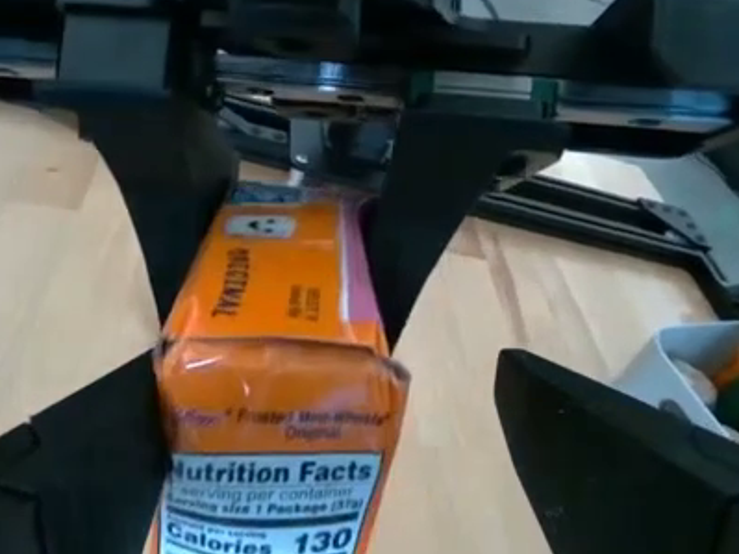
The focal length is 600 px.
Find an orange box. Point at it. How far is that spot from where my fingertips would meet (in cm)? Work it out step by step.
Where the fingertips would meet: pixel (346, 374), depth ≈ 10.9 cm
Orange box: pixel (284, 384), depth ≈ 9.3 cm
Ahead = object depth − fingertip depth = 9.3 − 10.9 = -1.6 cm
Right of the fingertips ≈ -1.1 cm
Down from the fingertips ≈ -0.1 cm
Total distance = √(ahead² + right² + down²) = √((-1.6)² + (-1.1)² + (-0.1)²) = 1.9 cm
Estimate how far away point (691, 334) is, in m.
0.391
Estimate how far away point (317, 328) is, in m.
0.094
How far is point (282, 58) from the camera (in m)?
0.123
